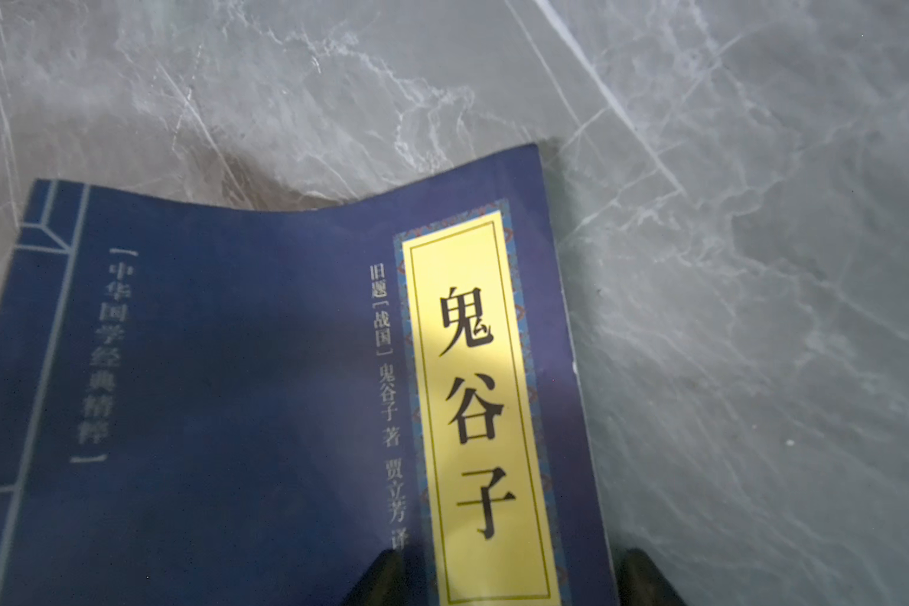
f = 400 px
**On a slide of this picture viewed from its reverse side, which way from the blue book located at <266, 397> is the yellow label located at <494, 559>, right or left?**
Left

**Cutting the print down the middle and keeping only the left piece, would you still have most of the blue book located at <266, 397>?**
Yes

